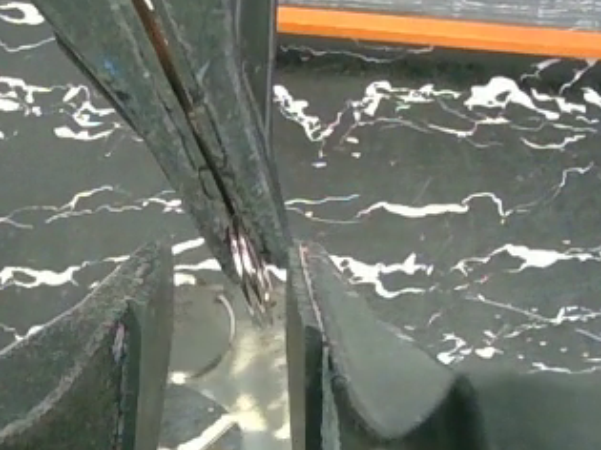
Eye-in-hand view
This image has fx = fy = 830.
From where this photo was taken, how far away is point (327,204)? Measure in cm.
48.5 centimeters
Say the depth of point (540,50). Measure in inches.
21.3 inches
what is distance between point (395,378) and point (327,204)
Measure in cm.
40.2 centimeters
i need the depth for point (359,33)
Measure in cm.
54.2 centimeters
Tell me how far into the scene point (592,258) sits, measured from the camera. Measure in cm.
47.0 centimeters
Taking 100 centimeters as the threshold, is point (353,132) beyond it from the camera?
no
